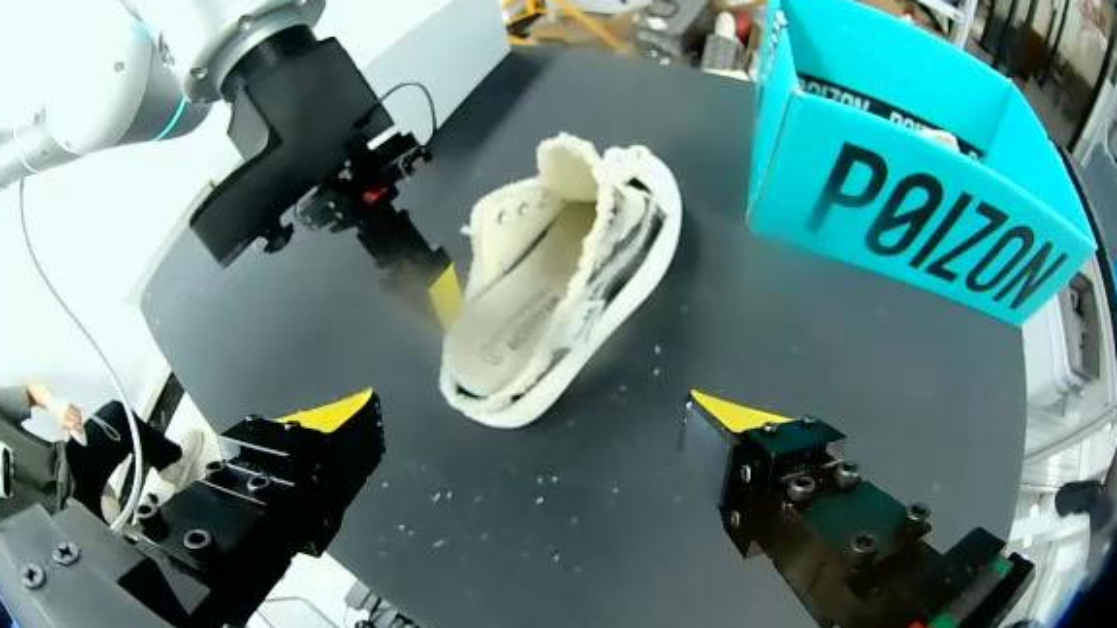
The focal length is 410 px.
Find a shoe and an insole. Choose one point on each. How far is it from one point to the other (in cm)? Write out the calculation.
Shoe: at (530, 311), depth ≈ 29.5 cm
Insole: at (491, 340), depth ≈ 28.6 cm
Difference in the image plane ≈ 3.4 cm
Depth difference = 29.5 − 28.6 = 0.9 cm
Distance = √(difference in the image plane² + depth difference²) = √(3.4² + 0.9²) = 3.5 cm
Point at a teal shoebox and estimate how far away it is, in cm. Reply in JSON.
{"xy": [858, 202], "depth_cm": 24.8}
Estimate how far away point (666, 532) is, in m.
0.219
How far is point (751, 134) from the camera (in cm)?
41.0
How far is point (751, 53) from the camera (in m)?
1.460
